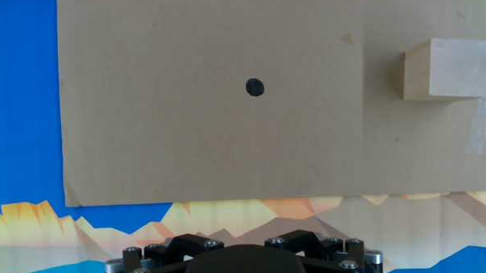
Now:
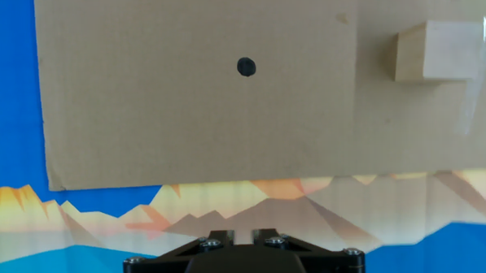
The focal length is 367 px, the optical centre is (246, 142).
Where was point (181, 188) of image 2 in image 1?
[191, 205]
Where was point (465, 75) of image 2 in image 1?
[473, 92]
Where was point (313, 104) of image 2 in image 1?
[320, 123]
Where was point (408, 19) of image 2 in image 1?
[415, 39]
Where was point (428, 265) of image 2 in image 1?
out of view
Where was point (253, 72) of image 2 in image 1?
[262, 92]
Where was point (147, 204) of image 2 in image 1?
[158, 221]
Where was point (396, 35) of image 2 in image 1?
[403, 54]
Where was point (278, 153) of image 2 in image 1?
[287, 172]
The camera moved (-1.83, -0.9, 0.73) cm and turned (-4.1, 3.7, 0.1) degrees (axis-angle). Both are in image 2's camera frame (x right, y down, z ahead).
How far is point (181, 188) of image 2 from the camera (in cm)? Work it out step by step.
Same point in image 1: (191, 205)
Lens distortion: small
With the camera's turn undone = (191, 205) rotated by (4.1, -3.7, -0.1) degrees = (167, 179)
Shift in x = 167 - 181 = -14 px
Pixels from centre = 167 - 246 = -79 px
Depth = (focal length × move right - pixels from centre × move ahead) / shift = (367 × (-1.83) - (-79) × 0.73) / (-14) = (-671.61 - (-57.67)) / (-14) = -613.94 / (-14) = 43.9 cm
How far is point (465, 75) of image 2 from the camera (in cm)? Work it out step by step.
Same point in image 1: (473, 92)
Lens distortion: small
With the camera's turn undone = (473, 92) rotated by (4.1, -3.7, -0.1) degrees = (444, 67)
Shift in x = 444 - 465 = -21 px
Pixels from centre = 444 - 246 = 198 px
Depth = (focal length × move right - pixels from centre × move ahead) / shift = (367 × (-1.83) - 198 × 0.73) / (-21) = (-671.61 - 144.54) / (-21) = -816.15 / (-21) = 38.9 cm
